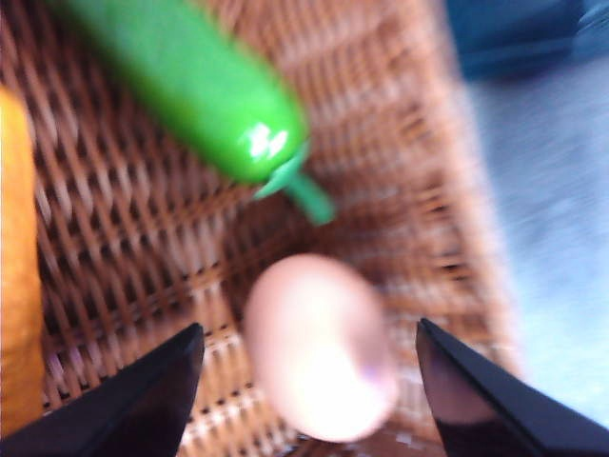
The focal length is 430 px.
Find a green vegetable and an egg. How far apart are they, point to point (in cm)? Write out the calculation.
Green vegetable: pixel (195, 90), depth ≈ 10.7 cm
Egg: pixel (323, 346), depth ≈ 11.7 cm
Difference in the image plane ≈ 7.3 cm
Depth difference = 11.7 - 10.7 = 1.0 cm
Distance = √(difference in the image plane² + depth difference²) = √(7.3² + 1.0²) = 7.4 cm
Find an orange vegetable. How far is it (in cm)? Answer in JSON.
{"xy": [17, 287], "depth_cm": 8.5}
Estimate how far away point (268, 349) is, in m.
0.12
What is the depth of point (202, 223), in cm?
14.0
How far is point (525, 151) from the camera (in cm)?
22.1
